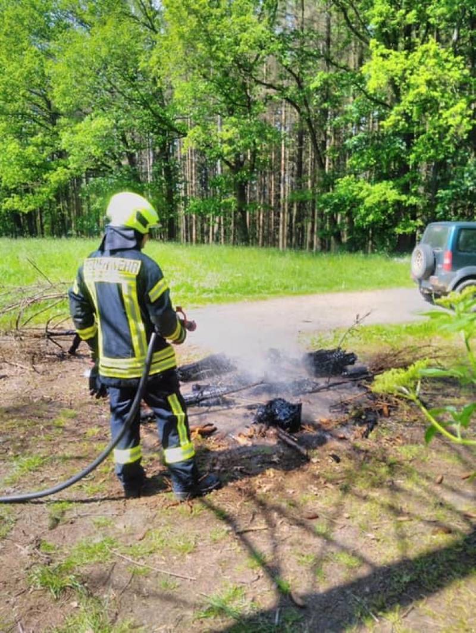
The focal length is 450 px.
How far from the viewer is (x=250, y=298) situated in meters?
10.1

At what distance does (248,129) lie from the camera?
65.1 feet

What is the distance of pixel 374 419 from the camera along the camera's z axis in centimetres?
419

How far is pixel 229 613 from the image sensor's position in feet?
6.95

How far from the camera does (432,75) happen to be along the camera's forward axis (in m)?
15.0

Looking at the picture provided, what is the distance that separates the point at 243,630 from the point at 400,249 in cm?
2014

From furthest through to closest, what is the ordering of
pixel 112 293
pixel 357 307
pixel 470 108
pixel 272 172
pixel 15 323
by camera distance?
pixel 272 172
pixel 470 108
pixel 357 307
pixel 15 323
pixel 112 293

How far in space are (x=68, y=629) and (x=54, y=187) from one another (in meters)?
27.3

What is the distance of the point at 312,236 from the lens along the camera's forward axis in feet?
104

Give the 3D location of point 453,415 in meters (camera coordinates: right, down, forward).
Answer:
(0.73, 0.33, 1.54)

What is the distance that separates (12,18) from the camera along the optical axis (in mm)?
23875

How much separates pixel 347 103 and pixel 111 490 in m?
22.7

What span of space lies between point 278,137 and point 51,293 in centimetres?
1681

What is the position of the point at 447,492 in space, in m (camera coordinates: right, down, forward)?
(1.42, 1.20, 3.08)

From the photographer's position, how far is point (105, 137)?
22.1 metres

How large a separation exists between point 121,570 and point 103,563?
119 mm

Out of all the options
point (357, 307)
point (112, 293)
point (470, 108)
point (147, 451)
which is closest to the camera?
point (112, 293)

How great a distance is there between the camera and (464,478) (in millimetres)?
3246

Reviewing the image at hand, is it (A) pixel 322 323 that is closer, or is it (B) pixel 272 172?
(A) pixel 322 323

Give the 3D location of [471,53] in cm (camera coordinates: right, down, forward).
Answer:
(925, -1042, 1800)

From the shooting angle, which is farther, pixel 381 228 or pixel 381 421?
pixel 381 228

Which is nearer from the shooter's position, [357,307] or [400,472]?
[400,472]

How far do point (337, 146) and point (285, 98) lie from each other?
479cm
